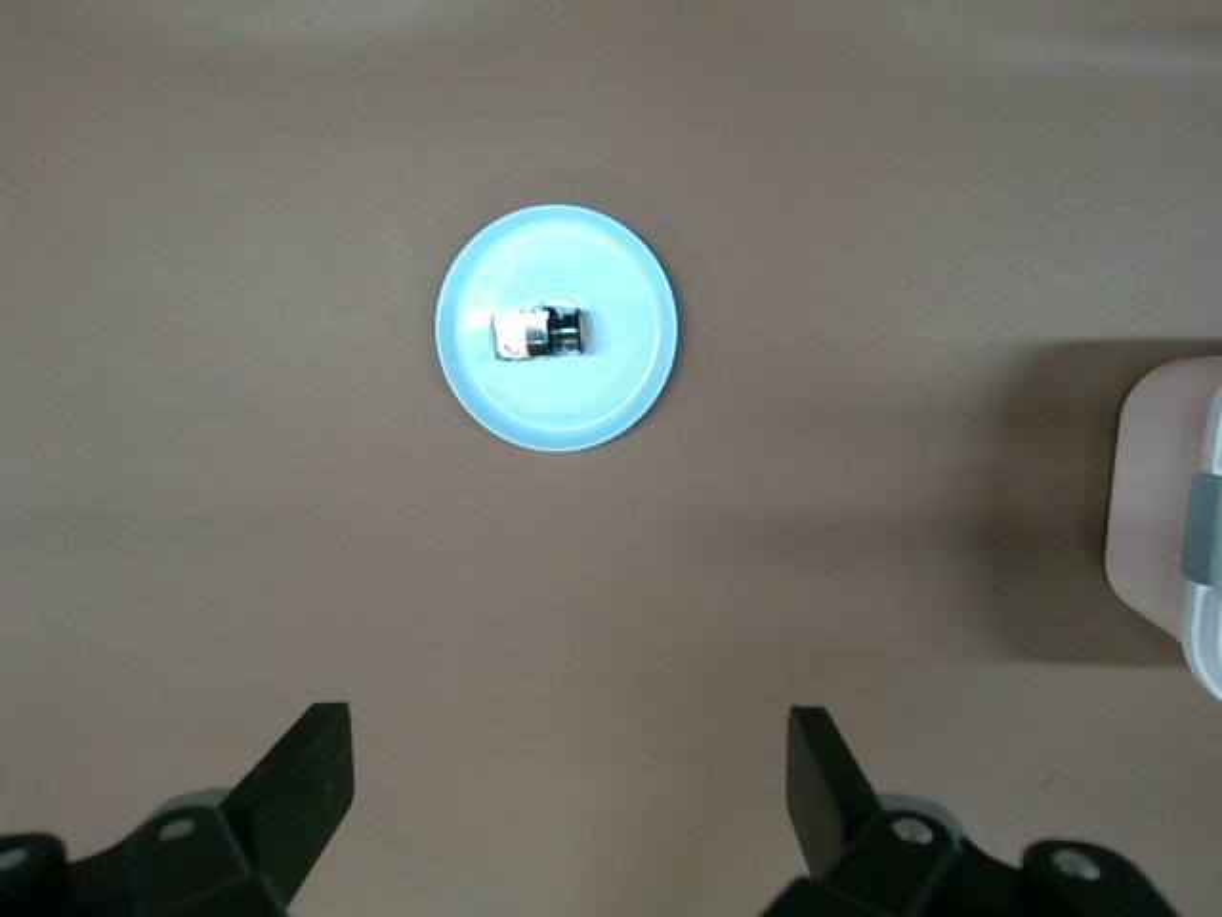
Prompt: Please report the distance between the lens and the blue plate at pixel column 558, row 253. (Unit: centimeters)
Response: 56.5 cm

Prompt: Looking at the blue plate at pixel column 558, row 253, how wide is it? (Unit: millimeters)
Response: 185 mm

